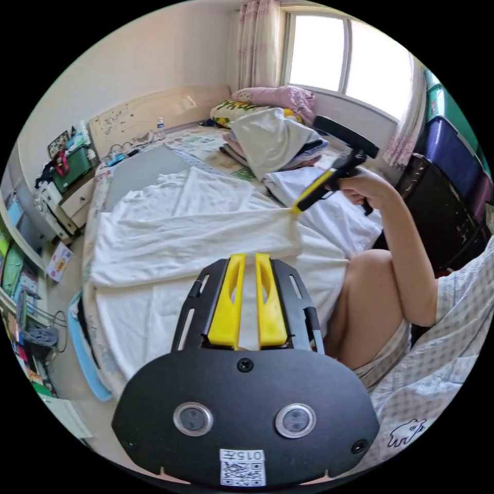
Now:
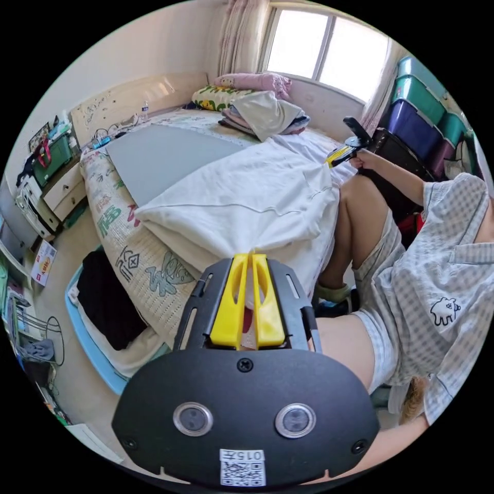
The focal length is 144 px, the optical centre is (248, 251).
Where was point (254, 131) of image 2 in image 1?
[250, 164]
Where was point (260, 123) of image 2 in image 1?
[258, 154]
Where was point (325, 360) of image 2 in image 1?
on the gripper
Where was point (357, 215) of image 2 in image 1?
[356, 318]
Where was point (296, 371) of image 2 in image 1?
on the gripper
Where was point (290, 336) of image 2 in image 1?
on the gripper
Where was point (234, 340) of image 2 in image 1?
on the gripper
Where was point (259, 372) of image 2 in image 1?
on the gripper
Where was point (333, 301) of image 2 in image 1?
hidden
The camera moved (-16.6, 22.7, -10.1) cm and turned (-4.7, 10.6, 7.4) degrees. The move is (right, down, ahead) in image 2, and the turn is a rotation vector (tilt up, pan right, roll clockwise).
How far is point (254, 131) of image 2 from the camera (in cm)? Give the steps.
Match in image 1: (250, 164)
Lens distortion: too large to triangulate
Estimated depth ≈ 58.9 cm
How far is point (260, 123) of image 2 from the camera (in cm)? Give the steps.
Match in image 1: (258, 154)
Lens distortion: too large to triangulate
Estimated depth ≈ 56.9 cm
